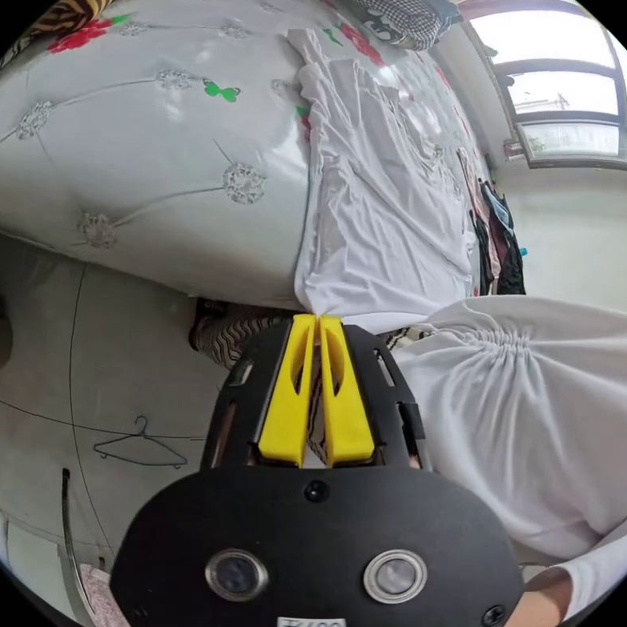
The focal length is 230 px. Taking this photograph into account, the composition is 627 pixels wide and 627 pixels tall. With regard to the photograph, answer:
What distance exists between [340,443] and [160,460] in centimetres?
106.1

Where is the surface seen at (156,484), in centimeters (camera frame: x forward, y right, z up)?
(66.3, -69.0, -73.3)

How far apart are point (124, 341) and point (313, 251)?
0.801 metres

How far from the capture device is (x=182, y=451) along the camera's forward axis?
2.445 feet

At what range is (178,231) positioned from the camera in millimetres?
131

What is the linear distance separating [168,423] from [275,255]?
89.6cm

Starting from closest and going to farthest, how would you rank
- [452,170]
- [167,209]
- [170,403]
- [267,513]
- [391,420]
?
[267,513]
[391,420]
[167,209]
[452,170]
[170,403]

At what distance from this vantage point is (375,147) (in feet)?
0.844

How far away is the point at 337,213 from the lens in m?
0.205

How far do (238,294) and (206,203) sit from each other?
0.297ft

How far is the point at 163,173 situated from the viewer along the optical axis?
0.112m

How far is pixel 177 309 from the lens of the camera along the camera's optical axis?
2.408 feet

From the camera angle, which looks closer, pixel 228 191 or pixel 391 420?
pixel 391 420

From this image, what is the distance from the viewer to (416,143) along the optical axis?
0.342 meters

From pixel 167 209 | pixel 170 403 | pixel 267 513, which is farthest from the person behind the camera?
pixel 170 403

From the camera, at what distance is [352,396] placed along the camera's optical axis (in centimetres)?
7.7

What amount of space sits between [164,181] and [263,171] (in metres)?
0.076

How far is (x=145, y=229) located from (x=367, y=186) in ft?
0.772

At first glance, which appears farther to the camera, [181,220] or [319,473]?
[181,220]

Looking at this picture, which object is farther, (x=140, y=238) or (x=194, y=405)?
(x=194, y=405)

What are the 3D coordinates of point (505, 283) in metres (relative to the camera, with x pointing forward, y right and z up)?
(0.758, 0.830, 0.133)

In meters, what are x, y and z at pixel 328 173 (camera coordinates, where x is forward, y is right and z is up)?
(0.201, 0.014, 0.140)

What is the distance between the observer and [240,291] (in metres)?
0.199
